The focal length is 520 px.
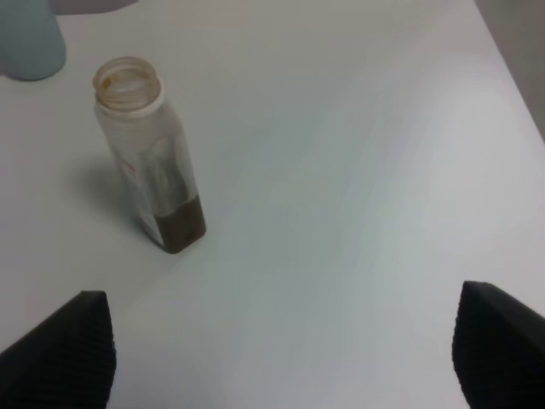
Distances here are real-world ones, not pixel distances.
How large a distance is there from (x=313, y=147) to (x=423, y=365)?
21.8 cm

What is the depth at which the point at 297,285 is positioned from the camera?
1.300 feet

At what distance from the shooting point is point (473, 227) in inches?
17.04

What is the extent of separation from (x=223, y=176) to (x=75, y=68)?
218 mm

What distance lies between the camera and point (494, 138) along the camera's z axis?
498mm

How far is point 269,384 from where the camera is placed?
0.349m

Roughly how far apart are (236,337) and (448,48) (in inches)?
16.13

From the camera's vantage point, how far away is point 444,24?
0.613 meters

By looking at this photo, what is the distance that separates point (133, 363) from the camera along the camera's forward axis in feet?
1.169

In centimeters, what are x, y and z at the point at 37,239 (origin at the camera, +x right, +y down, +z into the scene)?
(-18.8, 2.8, 41.6)

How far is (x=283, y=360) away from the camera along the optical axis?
0.360 meters

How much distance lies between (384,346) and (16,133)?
0.378 m

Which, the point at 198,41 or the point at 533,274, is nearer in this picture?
the point at 533,274

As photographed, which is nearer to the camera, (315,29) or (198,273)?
(198,273)

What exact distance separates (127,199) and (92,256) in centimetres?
5.9

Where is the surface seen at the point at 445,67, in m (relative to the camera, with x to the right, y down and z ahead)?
(0.184, -0.148, 0.563)

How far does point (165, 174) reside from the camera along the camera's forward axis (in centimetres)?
35.1

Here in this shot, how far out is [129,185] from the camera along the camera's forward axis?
0.373 meters

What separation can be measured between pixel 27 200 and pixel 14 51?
15.8cm

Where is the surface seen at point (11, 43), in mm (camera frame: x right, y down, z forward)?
(-245, -151, 487)
